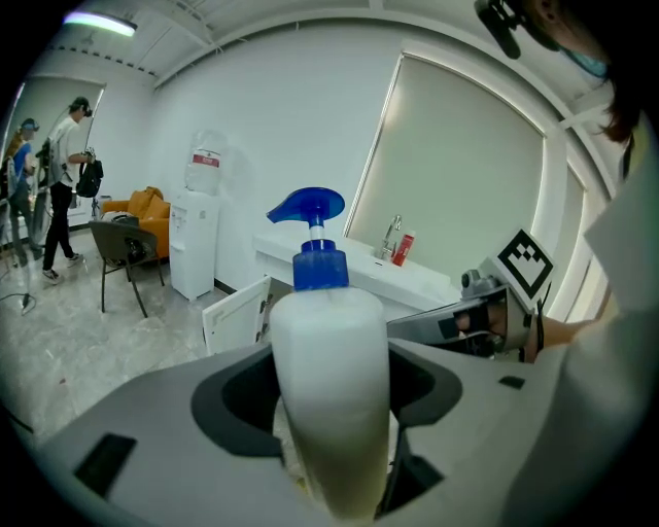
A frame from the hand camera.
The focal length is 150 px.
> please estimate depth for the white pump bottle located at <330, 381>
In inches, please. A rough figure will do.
About 3 inches.
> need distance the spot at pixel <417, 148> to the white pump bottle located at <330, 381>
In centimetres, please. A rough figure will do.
Looks like 132 centimetres.
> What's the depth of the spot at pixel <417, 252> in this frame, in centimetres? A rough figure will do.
That's 100 centimetres.
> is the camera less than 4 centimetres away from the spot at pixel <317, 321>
No
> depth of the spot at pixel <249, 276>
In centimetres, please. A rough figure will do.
The spot at pixel <249, 276> sits about 119 centimetres away.
